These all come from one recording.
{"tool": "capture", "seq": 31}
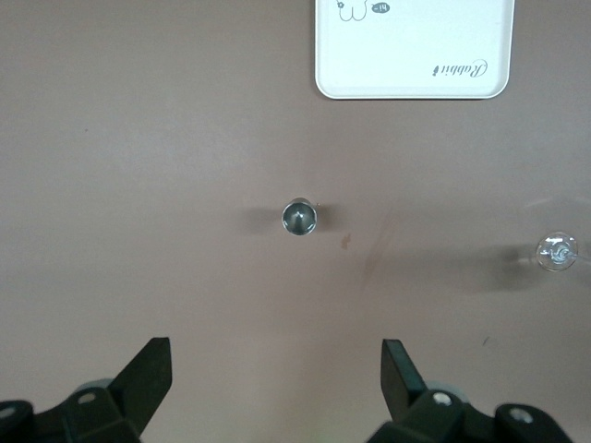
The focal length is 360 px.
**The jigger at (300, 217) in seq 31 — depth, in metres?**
0.505m

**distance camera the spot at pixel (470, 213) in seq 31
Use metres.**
0.607m

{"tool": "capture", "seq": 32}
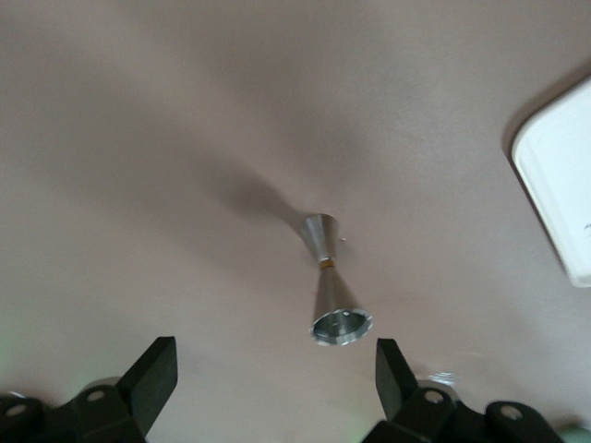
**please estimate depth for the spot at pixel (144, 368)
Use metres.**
0.123m

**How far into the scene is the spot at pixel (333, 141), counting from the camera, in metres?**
0.294m

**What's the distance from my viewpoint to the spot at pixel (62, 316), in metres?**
0.396m

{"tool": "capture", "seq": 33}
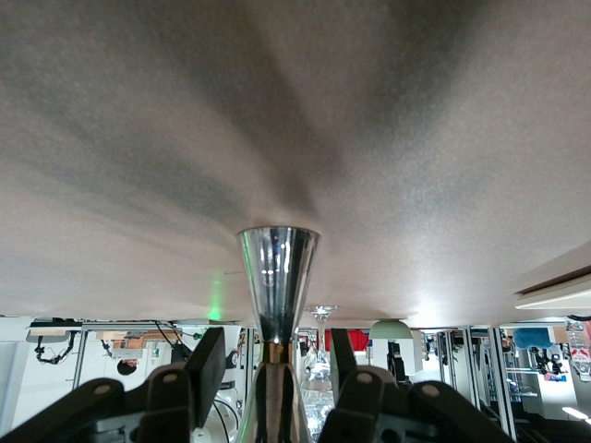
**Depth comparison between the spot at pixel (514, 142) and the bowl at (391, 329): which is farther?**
the bowl at (391, 329)

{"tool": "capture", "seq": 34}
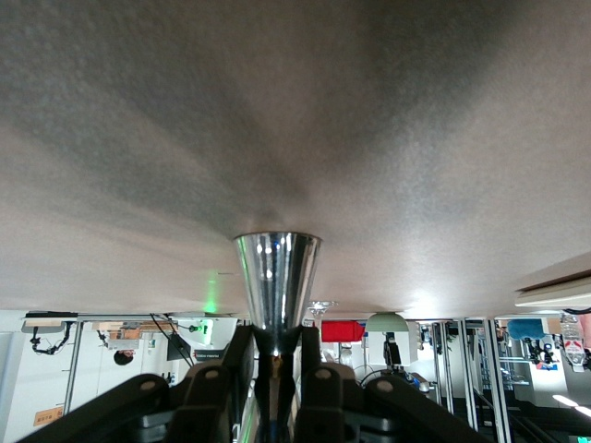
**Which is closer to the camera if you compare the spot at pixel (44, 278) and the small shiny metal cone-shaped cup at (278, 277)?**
the small shiny metal cone-shaped cup at (278, 277)

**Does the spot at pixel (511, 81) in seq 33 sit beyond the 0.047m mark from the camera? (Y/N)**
Y

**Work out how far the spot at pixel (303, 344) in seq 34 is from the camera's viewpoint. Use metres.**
0.142m

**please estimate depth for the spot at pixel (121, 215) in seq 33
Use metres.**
0.138m

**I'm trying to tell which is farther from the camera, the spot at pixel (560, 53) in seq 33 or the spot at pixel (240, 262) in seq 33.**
the spot at pixel (240, 262) in seq 33

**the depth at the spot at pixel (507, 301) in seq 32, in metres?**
0.488m

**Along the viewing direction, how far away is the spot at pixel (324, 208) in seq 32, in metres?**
0.340m

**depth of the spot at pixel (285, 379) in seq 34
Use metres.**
0.145m

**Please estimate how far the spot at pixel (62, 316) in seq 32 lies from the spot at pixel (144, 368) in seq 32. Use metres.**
0.348m

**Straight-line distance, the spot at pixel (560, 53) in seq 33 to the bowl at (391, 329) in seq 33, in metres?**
1.088m

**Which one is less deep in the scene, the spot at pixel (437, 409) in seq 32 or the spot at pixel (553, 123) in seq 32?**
the spot at pixel (437, 409) in seq 32

